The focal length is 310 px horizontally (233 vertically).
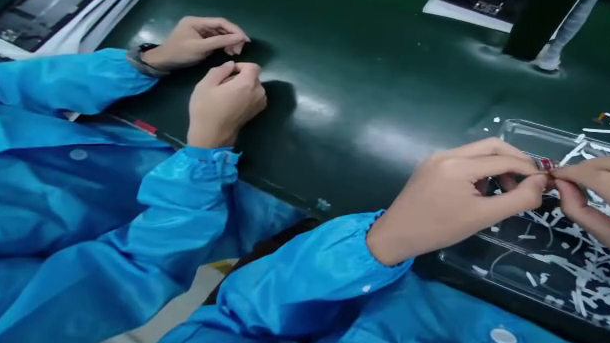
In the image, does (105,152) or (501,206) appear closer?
(501,206)

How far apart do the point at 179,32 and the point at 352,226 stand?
41.8 cm

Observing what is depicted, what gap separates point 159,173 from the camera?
42.8cm

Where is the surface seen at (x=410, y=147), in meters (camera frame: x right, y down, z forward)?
(0.127, -0.035, 0.370)

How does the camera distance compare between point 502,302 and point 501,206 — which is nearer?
point 501,206

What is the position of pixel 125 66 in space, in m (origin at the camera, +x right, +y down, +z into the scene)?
(-0.256, -0.208, 0.512)

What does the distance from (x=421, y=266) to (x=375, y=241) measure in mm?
148

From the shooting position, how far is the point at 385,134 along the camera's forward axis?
1.273 feet

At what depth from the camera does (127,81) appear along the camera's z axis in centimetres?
52.4

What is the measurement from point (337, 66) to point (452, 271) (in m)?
0.372

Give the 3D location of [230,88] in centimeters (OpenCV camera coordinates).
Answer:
(-9.0, -13.5, 40.4)

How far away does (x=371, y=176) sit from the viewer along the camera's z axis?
0.387 metres

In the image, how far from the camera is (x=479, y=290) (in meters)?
0.332

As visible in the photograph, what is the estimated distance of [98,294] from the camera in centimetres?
41.4

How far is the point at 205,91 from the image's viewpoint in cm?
41.0

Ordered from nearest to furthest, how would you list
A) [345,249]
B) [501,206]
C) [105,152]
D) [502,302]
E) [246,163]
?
[501,206], [345,249], [502,302], [246,163], [105,152]

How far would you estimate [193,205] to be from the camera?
17.74 inches

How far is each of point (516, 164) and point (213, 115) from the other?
347 millimetres

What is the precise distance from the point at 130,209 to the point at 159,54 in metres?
0.287

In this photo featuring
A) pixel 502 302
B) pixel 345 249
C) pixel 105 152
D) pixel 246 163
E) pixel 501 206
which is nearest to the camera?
pixel 501 206

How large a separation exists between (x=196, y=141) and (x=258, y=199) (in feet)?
0.863

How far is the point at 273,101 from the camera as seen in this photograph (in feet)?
1.591

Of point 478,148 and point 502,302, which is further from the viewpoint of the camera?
point 502,302
